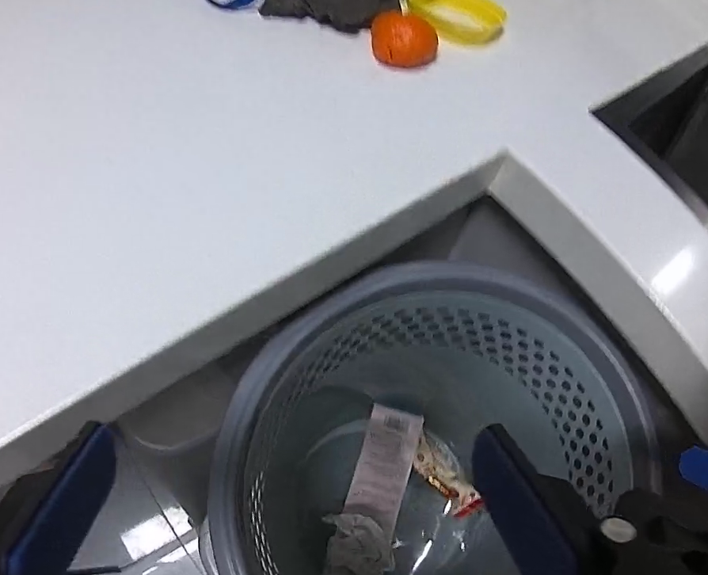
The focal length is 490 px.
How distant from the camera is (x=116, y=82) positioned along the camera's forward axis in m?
0.25

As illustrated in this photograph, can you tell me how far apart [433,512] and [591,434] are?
0.702ft

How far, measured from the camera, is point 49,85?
24.5 centimetres

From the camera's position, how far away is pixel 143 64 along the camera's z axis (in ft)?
0.85

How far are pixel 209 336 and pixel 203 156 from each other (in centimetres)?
9.2

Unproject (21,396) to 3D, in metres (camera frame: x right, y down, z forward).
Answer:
(-0.128, 0.043, 0.153)

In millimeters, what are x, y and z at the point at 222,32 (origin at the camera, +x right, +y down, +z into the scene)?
(-83, -172, 285)

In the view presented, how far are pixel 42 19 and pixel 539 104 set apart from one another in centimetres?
38.3

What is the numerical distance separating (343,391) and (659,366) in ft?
0.81

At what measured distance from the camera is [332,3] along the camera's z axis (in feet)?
0.96

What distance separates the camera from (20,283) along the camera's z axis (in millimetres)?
176

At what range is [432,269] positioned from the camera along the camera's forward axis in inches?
11.13

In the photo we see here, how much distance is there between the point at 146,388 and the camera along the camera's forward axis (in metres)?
0.19

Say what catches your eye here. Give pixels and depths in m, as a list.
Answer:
- long printed wrapper (384, 461): 0.455 m
- crumpled grey wad (359, 546): 0.403 m
- snack wrapper (445, 473): 0.460 m
- orange (404, 40): 0.267 m

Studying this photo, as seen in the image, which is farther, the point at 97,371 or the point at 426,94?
the point at 426,94

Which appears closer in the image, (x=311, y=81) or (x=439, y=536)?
(x=311, y=81)

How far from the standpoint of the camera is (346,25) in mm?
293

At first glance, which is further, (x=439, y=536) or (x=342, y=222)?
(x=439, y=536)
